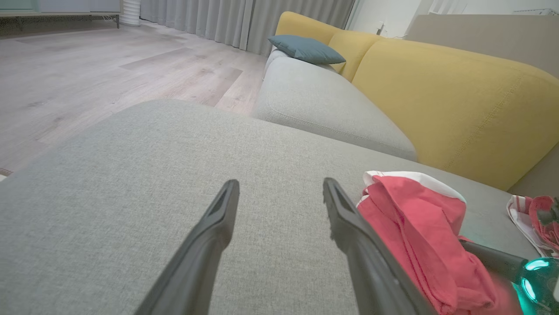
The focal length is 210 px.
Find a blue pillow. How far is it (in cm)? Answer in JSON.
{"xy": [303, 48], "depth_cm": 157.0}
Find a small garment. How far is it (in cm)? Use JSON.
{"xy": [412, 208], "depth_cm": 22.6}
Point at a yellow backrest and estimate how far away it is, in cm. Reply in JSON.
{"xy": [470, 102], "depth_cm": 61.9}
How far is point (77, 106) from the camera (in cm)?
93.3
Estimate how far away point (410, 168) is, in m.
0.448
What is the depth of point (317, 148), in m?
0.401
